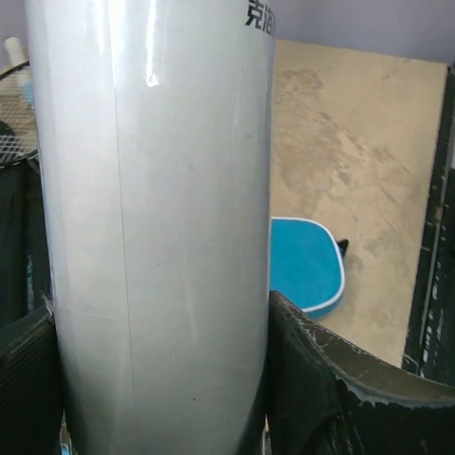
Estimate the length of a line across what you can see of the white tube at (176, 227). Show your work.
Physical span ~ 5.4 cm
Endpoints: (47, 227), (268, 227)
Apparent span = 268 - 47 = 221 px
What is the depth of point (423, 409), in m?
0.053
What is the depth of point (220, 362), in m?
0.098
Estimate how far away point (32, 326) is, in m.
0.107
